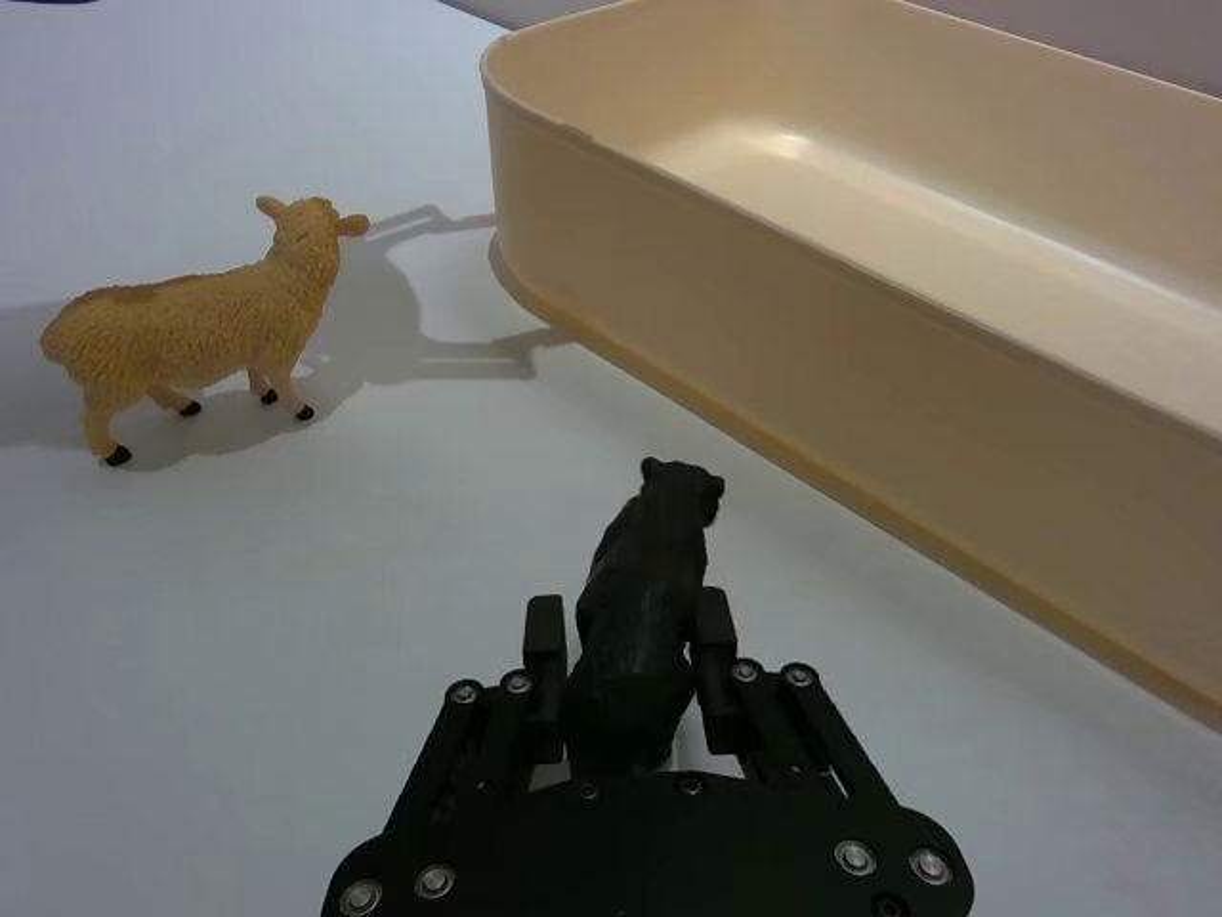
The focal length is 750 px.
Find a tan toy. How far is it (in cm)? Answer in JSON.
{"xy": [182, 335], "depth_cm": 20.1}
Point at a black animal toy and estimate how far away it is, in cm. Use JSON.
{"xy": [644, 598], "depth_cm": 16.0}
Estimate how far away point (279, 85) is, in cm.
42.1
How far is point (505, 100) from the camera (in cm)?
24.1
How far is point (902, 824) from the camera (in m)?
0.106
